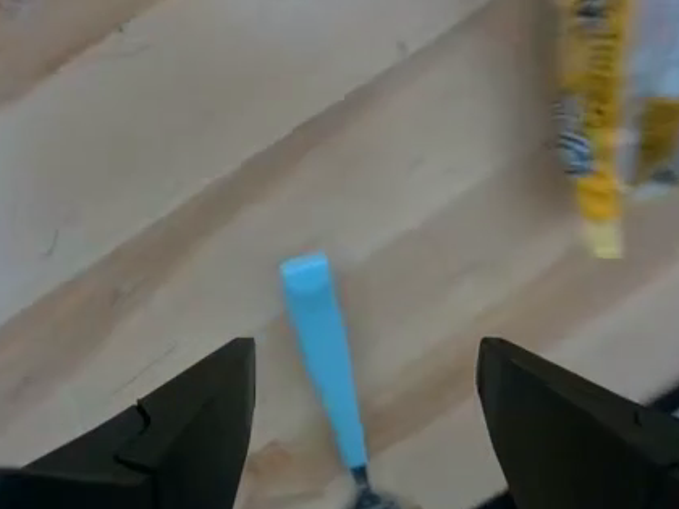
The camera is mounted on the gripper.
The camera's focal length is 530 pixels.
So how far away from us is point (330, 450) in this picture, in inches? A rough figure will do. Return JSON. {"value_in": 8}
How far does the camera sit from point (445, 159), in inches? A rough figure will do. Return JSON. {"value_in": 6}
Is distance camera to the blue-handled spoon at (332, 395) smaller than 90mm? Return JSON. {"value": false}
